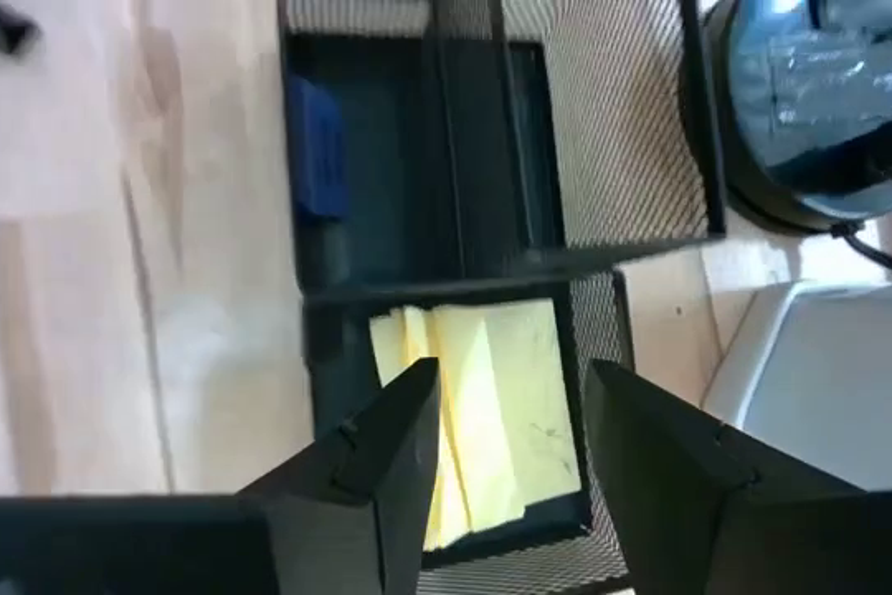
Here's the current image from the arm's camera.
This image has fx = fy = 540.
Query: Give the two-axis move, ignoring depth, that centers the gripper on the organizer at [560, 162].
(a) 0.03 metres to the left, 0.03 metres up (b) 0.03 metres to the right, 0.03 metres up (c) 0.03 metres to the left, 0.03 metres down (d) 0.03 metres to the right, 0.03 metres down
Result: b
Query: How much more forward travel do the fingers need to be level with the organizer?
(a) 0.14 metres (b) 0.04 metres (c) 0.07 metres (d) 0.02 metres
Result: a
